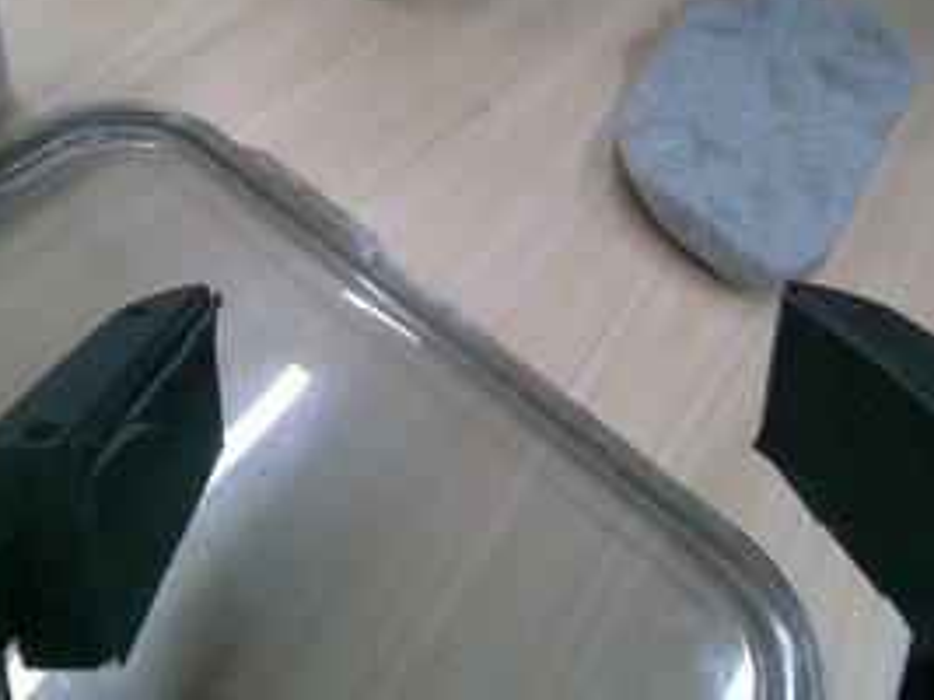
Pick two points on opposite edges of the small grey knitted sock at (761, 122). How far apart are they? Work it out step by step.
Actual size ≈ 7.1 cm
Edge pixels: (647, 63), (865, 176)
Size in pixels = √((865 - 647)² + (176 - 63)²) = 246 px
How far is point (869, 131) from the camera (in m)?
0.238
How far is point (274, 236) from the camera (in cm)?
17.3
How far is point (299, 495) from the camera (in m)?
0.143
